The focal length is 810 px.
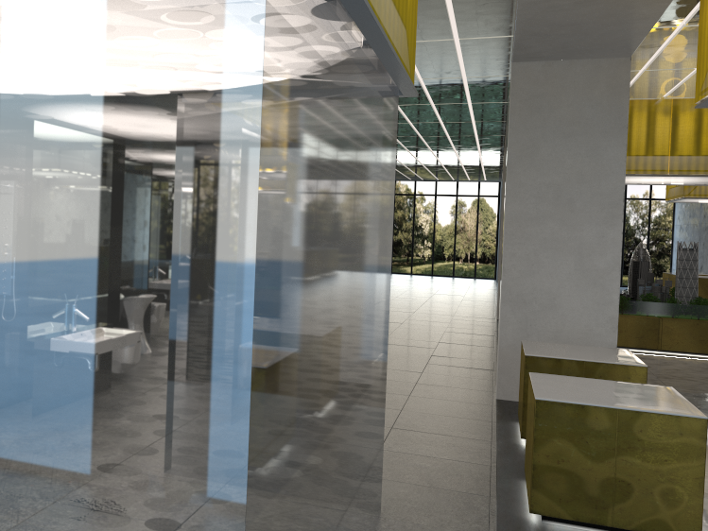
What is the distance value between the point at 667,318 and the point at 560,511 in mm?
14622

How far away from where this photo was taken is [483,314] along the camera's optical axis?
1154 inches

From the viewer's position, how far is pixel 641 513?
8.02m

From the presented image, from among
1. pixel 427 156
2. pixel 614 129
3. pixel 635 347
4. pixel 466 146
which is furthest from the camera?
pixel 427 156

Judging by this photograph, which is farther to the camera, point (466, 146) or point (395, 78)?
point (466, 146)

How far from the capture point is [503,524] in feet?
26.4

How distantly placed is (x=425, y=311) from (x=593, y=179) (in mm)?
15420

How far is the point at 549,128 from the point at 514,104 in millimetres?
631

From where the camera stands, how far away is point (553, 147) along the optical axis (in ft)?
45.7

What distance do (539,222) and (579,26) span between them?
3.34 metres

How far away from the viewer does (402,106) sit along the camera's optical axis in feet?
72.9

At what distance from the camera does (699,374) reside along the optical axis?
61.8ft

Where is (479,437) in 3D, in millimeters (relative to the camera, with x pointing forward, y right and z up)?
(11348, 1492, -2204)

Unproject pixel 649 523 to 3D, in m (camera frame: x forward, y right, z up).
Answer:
(8.02, 2.39, -2.20)

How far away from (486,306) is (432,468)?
2323 centimetres

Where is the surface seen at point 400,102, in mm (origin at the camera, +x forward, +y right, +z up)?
(21548, 1083, 4139)

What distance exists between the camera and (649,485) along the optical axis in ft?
26.3

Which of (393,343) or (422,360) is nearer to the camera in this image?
(422,360)

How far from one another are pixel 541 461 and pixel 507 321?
20.0 ft

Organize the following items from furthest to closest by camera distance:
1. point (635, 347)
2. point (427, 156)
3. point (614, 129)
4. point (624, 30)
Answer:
1. point (427, 156)
2. point (635, 347)
3. point (614, 129)
4. point (624, 30)

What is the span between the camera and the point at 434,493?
28.6 ft

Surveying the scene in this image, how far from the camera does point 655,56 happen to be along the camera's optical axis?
16.6 m

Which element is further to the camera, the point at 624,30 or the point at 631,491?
the point at 624,30
